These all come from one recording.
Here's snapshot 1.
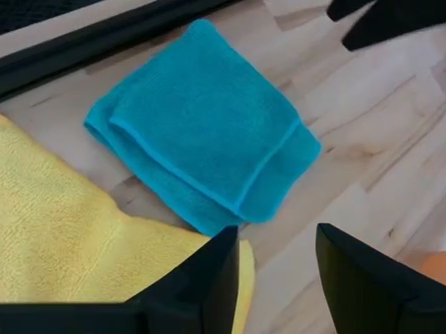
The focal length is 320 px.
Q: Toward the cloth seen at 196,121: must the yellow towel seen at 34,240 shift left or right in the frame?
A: right
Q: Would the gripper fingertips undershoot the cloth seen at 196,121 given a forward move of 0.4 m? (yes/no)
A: No.
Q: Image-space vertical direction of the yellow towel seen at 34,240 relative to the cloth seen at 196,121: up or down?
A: down
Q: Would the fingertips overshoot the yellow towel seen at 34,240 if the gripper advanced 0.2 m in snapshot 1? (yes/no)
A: Yes.
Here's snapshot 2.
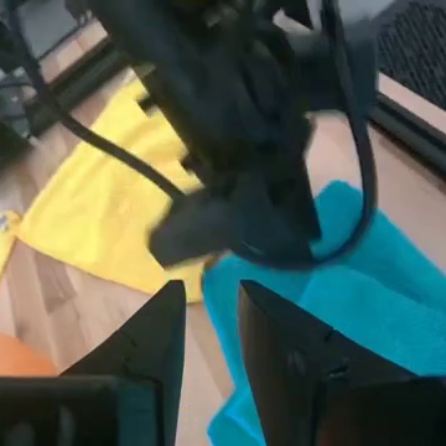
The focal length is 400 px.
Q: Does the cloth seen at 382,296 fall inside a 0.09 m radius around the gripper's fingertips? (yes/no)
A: No.
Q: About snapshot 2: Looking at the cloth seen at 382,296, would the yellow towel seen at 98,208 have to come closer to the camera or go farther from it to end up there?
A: closer
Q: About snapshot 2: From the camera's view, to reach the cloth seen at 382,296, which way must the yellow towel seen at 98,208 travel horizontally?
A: right
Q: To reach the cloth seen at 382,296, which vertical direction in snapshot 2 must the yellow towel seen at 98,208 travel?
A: down
